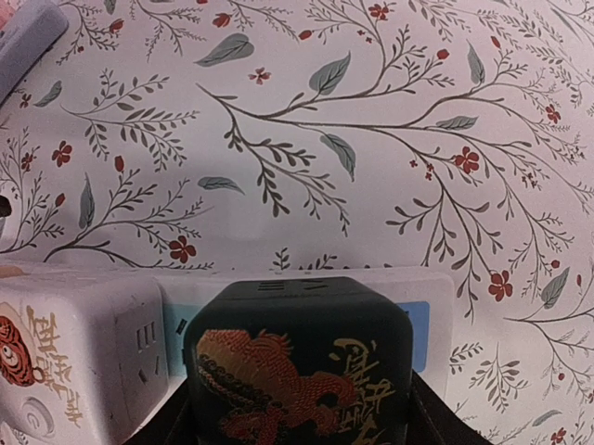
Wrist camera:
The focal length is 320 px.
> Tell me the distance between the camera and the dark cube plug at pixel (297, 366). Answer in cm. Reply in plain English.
It's roughly 6.6 cm from the lens.
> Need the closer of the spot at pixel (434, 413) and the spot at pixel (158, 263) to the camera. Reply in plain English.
The spot at pixel (434, 413) is closest.
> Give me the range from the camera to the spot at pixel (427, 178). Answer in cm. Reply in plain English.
I'd estimate 15.9 cm.
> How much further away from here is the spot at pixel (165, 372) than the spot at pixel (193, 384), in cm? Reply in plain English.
About 5.3 cm further away.
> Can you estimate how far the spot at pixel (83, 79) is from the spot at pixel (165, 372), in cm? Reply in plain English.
My estimate is 18.4 cm.
